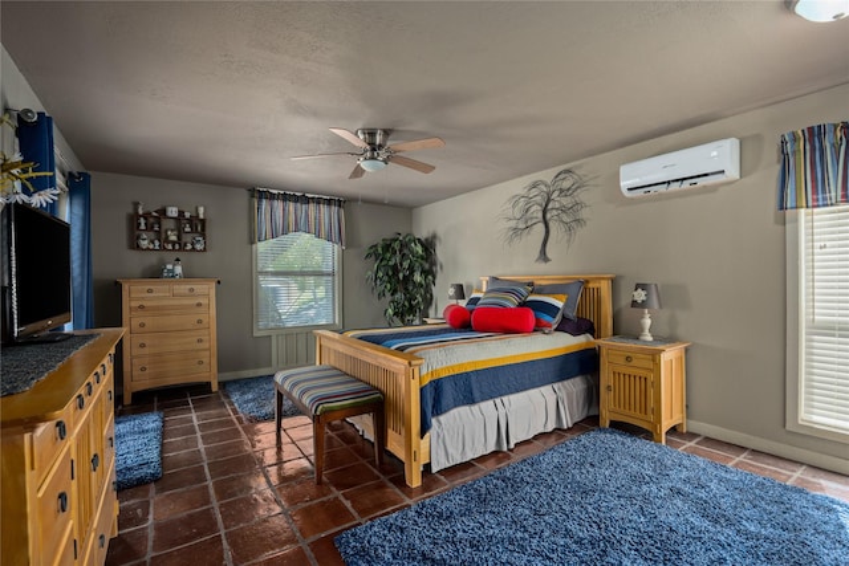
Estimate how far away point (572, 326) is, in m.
3.559
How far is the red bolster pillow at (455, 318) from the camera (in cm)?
380.5
